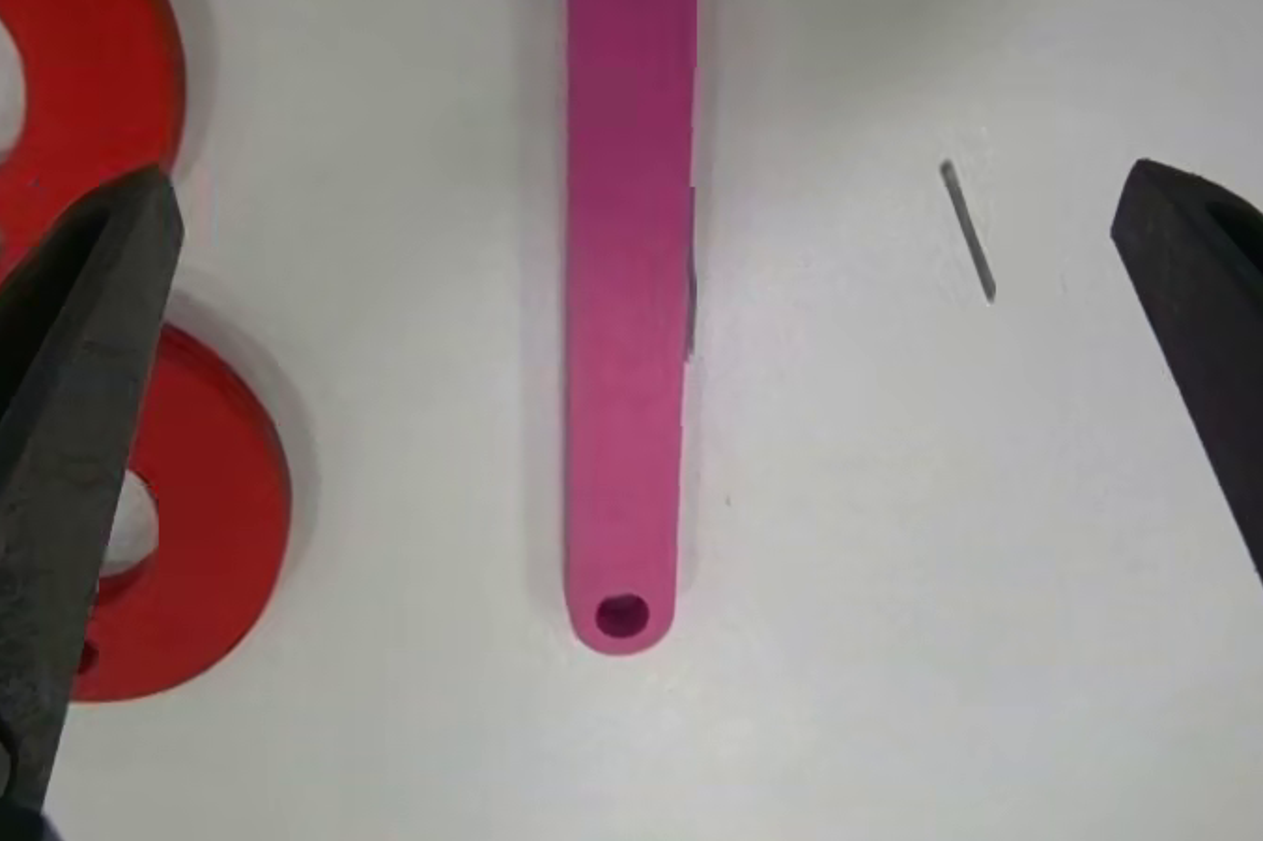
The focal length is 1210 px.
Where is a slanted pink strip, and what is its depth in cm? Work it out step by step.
Location: (630, 242)
Edge pixels: (565, 251), (694, 252)
Size in pixels = √((694 − 565)² + (252 − 251)²) = 129 px
Actual size ≈ 1.9 cm
Distance from the camera = focal length × actual size / size in pixels = 1210 × 1.9 / 129 = 17.8 cm
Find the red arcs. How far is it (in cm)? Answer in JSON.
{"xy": [38, 57], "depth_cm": 16.2}
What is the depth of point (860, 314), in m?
0.191
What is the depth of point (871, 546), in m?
0.207
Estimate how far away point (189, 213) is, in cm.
18.0
